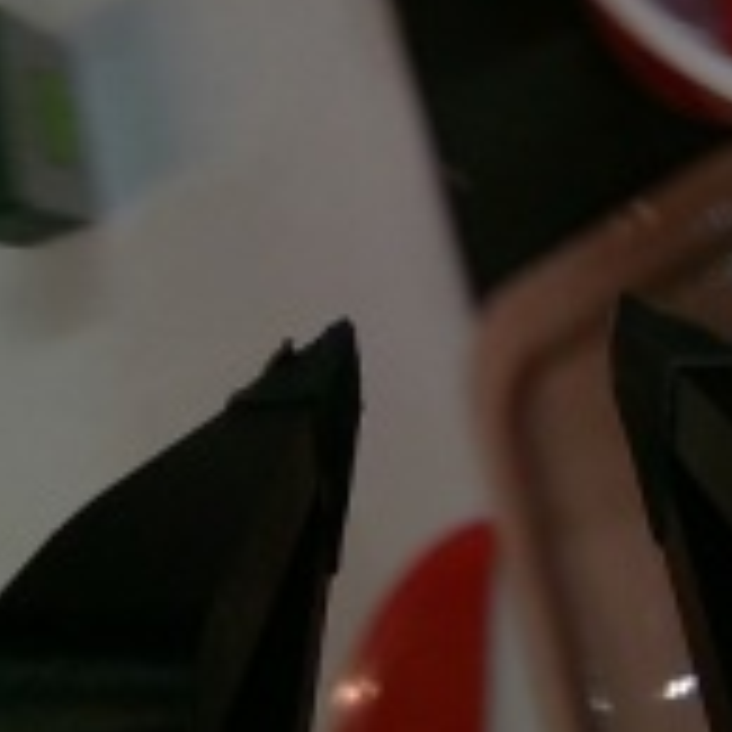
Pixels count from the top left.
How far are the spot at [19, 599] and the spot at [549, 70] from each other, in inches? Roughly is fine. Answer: 7
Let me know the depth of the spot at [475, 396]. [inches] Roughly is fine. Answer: 8
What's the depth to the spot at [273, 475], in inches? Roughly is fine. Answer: 4
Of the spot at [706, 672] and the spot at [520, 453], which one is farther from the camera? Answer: spot at [520, 453]
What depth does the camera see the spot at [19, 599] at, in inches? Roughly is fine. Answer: 3
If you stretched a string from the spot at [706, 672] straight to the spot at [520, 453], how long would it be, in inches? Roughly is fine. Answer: 4
